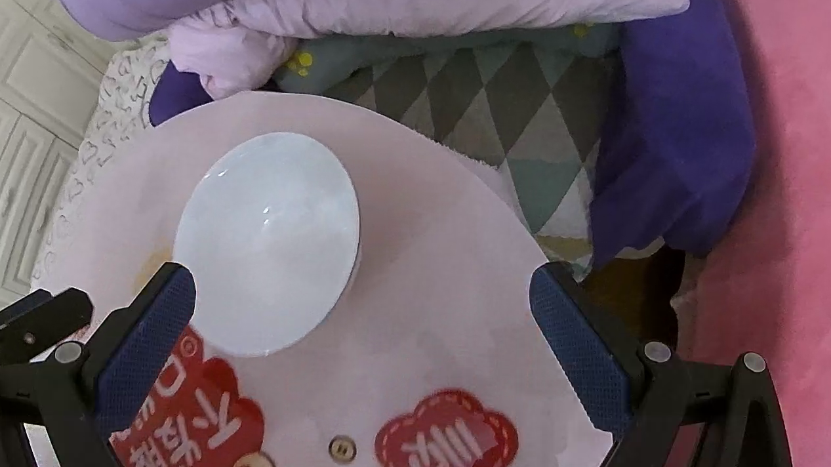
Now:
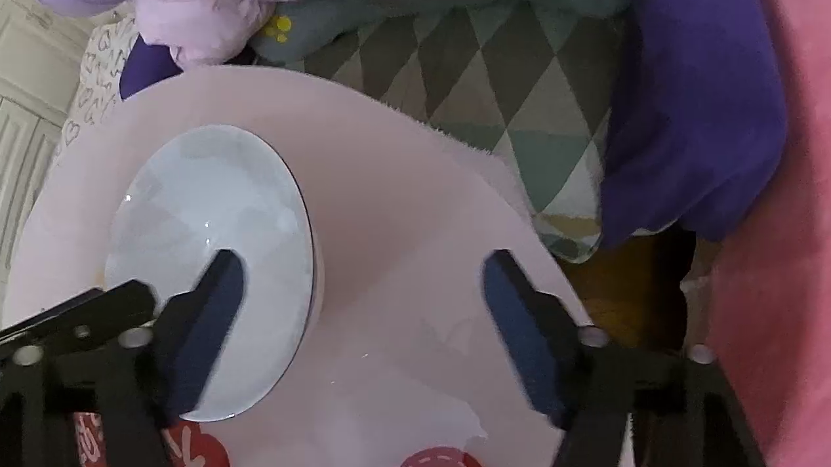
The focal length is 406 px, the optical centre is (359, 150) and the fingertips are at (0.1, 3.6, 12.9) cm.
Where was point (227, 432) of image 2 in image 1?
[264, 392]
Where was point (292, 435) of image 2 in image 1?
[322, 393]
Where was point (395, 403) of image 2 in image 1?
[411, 353]
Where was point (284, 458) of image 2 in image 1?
[315, 412]
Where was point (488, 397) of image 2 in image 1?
[487, 344]
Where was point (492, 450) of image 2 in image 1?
[490, 389]
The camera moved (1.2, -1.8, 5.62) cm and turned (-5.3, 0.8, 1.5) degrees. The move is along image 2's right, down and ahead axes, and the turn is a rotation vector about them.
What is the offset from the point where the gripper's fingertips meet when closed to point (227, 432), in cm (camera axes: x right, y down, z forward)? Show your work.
Match in image 1: (264, 392)
Lens distortion: too large to triangulate
Depth by eye ≈ 16.8 cm
Right of the camera ≈ -7.0 cm
Down from the camera ≈ 14.9 cm
From the fingertips = (right, down, depth) − fingertips = (-7.0, 14.9, 16.8) − (0.1, 3.6, 12.9) = (-7.1, 11.3, 3.9) cm
Is that point where the fingertips would close? no
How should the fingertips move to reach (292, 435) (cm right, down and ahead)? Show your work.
Match in image 1: (322, 393)
Lens distortion: too large to triangulate
Depth by eye ≈ 15.6 cm
Right of the camera ≈ -3.2 cm
Down from the camera ≈ 13.6 cm
From the fingertips = (right, down, depth) − fingertips = (-3.2, 13.6, 15.6) − (0.1, 3.6, 12.9) = (-3.3, 10.0, 2.7) cm
Is that point where the fingertips would close? no
